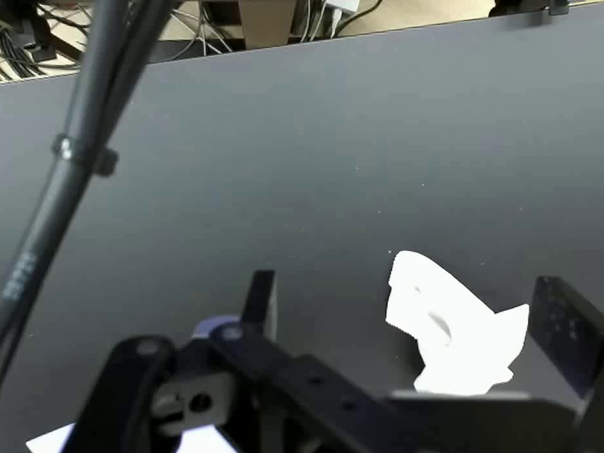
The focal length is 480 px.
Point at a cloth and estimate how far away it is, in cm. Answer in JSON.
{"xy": [460, 330], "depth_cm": 46.5}
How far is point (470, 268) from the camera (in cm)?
50.1
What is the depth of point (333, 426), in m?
0.080
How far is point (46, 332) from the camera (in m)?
0.464
